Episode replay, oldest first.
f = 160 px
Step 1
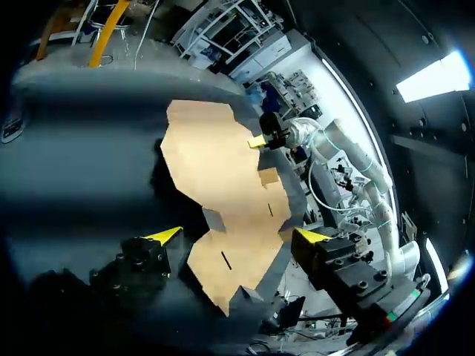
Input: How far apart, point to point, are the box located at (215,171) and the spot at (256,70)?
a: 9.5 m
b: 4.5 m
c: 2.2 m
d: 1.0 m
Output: b: 4.5 m
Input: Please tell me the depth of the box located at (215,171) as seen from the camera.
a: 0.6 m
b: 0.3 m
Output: b: 0.3 m
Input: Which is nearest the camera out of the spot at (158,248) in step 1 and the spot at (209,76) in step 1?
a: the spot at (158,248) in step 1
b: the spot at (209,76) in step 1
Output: a: the spot at (158,248) in step 1
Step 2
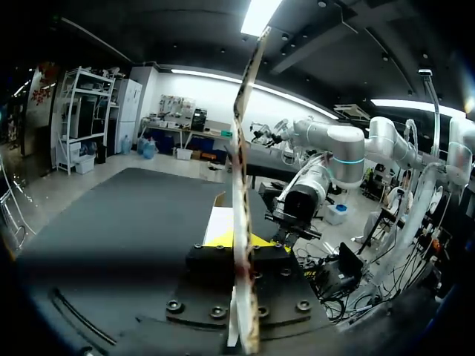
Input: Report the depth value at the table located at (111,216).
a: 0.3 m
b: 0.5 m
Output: a: 0.3 m
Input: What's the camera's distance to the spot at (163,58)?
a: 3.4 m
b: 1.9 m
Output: a: 3.4 m
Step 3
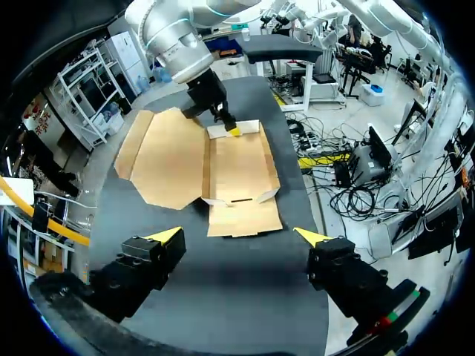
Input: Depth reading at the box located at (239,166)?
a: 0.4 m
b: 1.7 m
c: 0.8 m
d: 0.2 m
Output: a: 0.4 m
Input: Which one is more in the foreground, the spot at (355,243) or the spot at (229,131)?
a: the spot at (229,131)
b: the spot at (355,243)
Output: a: the spot at (229,131)
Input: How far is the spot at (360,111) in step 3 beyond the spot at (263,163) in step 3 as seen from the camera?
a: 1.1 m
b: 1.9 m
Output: a: 1.1 m
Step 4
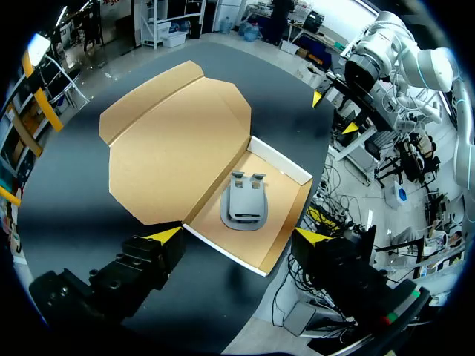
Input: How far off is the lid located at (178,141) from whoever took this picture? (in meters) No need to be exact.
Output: 0.2 m.
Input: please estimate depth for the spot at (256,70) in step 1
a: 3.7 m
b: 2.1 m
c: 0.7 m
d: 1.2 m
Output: a: 3.7 m
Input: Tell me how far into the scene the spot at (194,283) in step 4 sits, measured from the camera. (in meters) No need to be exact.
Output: 0.2 m.
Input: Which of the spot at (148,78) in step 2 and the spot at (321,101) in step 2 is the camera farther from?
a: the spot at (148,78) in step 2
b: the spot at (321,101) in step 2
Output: b: the spot at (321,101) in step 2
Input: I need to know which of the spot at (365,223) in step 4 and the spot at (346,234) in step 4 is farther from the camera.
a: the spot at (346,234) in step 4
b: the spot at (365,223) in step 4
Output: b: the spot at (365,223) in step 4
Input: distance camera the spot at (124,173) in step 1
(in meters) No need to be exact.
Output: 0.2 m.
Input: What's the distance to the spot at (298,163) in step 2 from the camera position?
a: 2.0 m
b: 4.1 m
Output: a: 2.0 m
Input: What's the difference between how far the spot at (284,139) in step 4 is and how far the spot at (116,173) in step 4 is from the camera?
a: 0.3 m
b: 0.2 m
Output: b: 0.2 m
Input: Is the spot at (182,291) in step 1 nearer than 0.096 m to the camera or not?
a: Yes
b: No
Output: b: No
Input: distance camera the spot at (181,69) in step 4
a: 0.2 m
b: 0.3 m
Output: a: 0.2 m
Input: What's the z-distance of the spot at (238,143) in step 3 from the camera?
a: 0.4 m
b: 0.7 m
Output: a: 0.4 m
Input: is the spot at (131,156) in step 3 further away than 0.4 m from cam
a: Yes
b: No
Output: b: No
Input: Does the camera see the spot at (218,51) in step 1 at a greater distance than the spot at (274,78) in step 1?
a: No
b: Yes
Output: a: No
